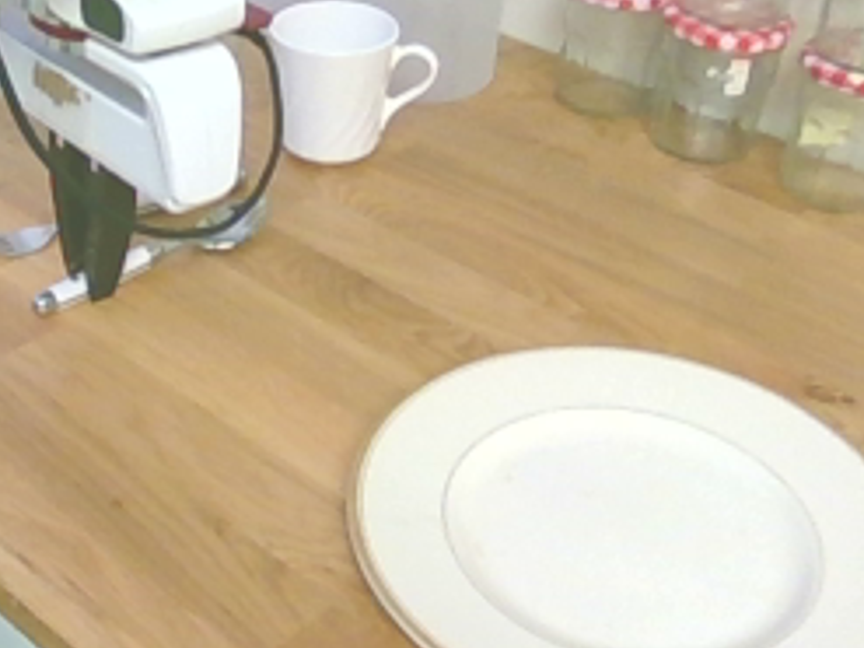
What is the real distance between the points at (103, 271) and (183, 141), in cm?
14.4
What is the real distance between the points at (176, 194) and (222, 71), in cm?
6.1
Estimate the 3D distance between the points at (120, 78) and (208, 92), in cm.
5.1
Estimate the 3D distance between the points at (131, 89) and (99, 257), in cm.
12.2
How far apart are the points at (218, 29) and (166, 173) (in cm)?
7.0
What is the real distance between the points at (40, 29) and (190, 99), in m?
0.10
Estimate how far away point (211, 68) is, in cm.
63.6
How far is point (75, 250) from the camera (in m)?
0.77
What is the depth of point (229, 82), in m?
0.64
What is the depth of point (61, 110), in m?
0.71
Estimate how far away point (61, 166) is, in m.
0.75
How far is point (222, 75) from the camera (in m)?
0.64
